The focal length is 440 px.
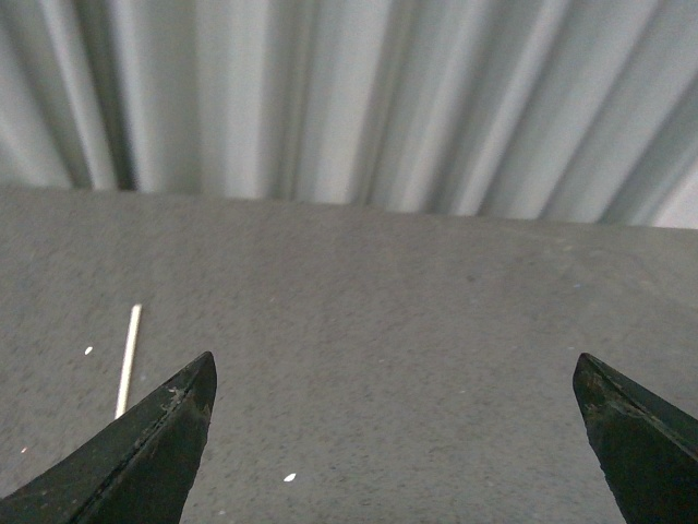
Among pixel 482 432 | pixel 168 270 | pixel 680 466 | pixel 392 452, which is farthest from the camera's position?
pixel 168 270

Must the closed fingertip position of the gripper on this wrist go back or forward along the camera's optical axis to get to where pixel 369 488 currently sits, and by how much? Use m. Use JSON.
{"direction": "forward", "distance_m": 0.239}

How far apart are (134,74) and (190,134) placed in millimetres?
119

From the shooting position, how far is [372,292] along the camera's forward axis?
1.682 ft

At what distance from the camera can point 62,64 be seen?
1.517 feet

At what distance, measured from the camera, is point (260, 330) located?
0.44 m

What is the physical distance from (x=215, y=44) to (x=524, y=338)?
0.51 meters

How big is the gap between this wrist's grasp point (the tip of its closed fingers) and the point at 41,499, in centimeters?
6.6

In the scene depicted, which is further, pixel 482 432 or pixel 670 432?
pixel 482 432

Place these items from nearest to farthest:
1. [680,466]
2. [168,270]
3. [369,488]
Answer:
[680,466], [369,488], [168,270]

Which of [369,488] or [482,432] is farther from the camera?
[482,432]

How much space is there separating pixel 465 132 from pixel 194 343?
0.48m

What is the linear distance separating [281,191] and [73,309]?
0.34m

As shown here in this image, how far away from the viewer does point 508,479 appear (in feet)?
1.20

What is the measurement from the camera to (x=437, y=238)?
0.63 m

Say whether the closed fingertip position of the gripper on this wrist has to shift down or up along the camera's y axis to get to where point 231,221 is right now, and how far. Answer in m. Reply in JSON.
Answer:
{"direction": "up", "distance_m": 0.083}

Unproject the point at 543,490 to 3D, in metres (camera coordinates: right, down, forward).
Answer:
(0.164, 0.189, 0.364)

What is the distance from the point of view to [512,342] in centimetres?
49.3

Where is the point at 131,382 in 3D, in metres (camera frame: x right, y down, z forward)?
(-0.185, 0.098, 0.366)

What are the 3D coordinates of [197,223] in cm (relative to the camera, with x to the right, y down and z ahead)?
(-19.2, -5.6, 54.9)

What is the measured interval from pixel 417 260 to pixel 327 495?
12.86 inches

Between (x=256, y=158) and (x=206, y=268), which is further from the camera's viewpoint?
(x=256, y=158)

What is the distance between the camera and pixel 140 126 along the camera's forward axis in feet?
1.73

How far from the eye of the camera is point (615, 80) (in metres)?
0.58

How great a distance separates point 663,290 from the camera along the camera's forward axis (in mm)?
641

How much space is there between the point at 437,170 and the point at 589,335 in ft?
1.03

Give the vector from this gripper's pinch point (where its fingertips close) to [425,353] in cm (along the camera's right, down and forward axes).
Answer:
(7.2, 6.7, 35.5)
